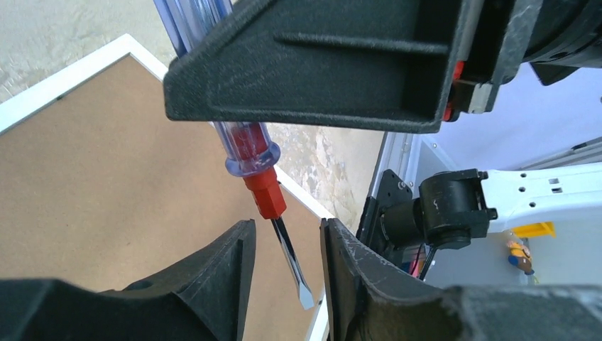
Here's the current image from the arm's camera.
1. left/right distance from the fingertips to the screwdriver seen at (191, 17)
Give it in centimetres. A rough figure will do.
left 2 centimetres
